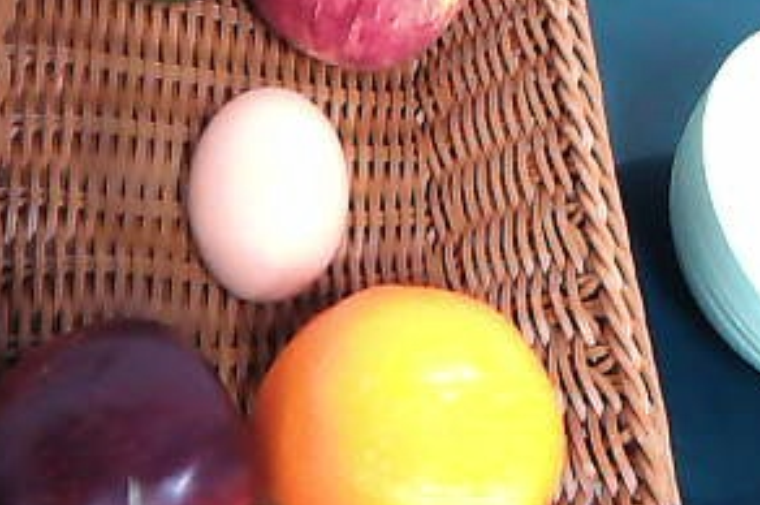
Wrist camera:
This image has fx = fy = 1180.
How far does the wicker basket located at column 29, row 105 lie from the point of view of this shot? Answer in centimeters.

33 centimeters.

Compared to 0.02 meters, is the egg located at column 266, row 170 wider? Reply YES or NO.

YES.

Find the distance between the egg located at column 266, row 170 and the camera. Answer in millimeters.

310 millimeters.

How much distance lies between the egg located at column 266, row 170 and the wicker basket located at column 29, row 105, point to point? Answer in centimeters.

7 centimeters.

